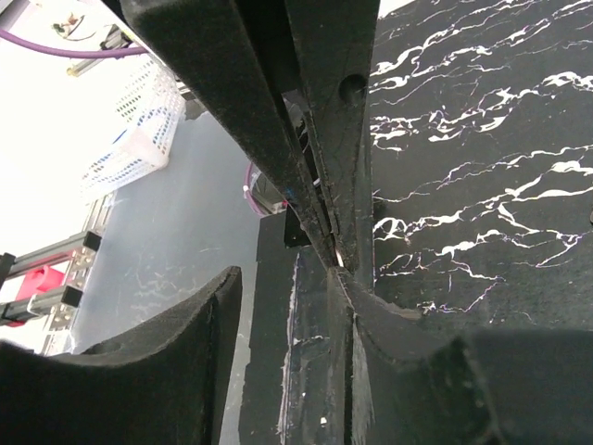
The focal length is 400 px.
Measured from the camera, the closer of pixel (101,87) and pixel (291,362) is pixel (291,362).
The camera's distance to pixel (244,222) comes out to 0.551 m.
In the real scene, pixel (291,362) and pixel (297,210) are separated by 0.305 m, point to point.
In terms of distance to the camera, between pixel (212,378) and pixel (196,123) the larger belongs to pixel (196,123).
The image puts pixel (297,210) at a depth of 0.138 m.
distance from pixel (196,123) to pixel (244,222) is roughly 0.308 m
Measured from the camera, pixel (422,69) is 0.507 m away.
